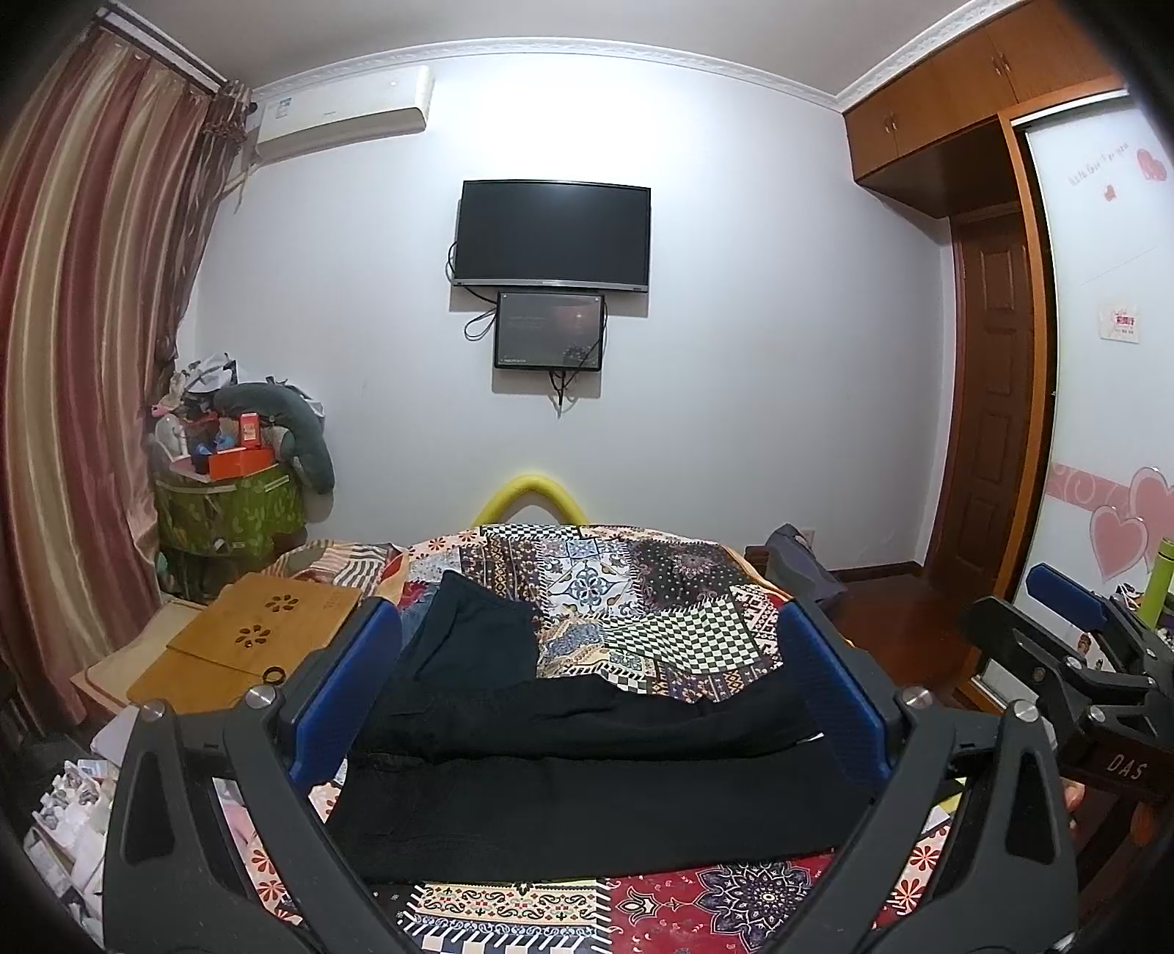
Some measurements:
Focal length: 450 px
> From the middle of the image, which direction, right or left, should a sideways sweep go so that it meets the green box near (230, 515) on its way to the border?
left
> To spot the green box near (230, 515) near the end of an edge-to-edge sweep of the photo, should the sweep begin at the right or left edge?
right
